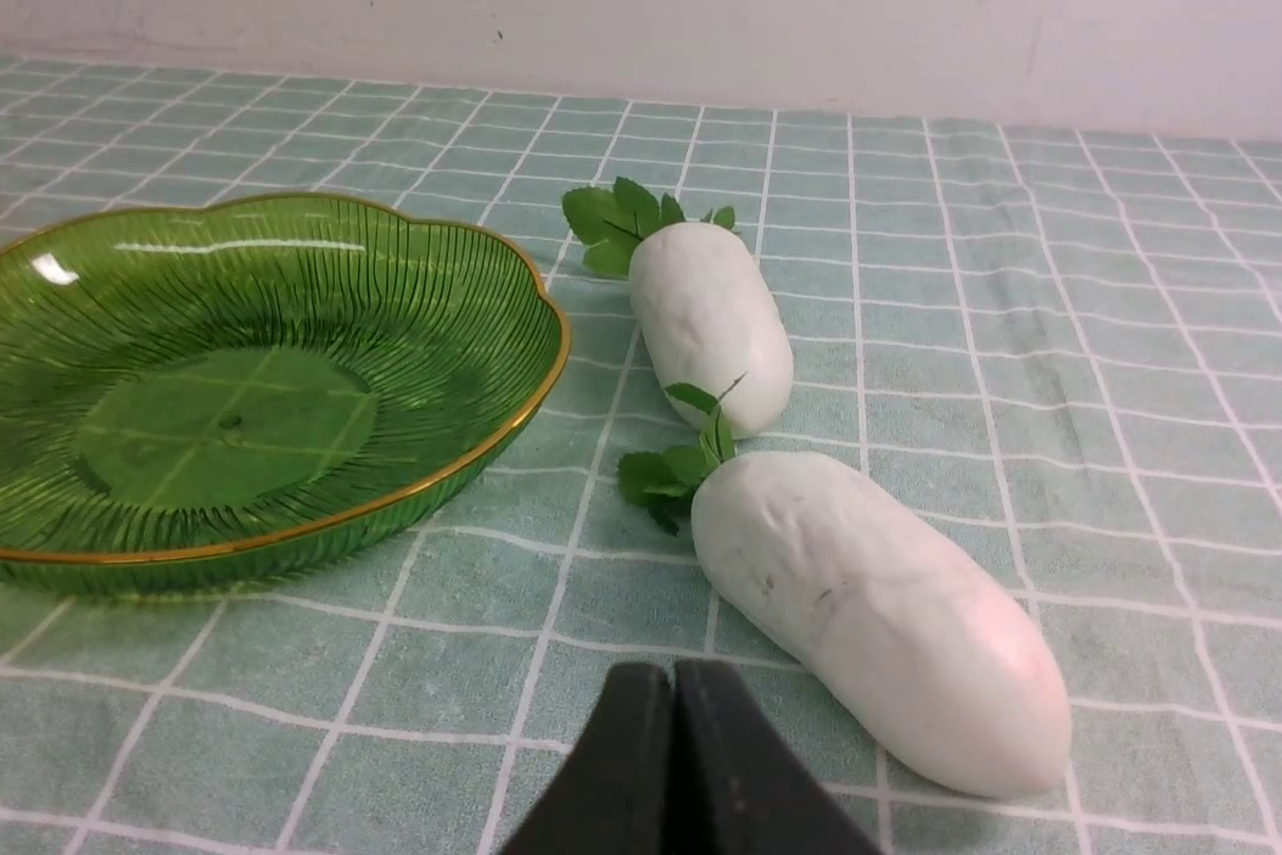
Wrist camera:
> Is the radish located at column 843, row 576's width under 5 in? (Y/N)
Y
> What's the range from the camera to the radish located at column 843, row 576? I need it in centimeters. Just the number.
28.3
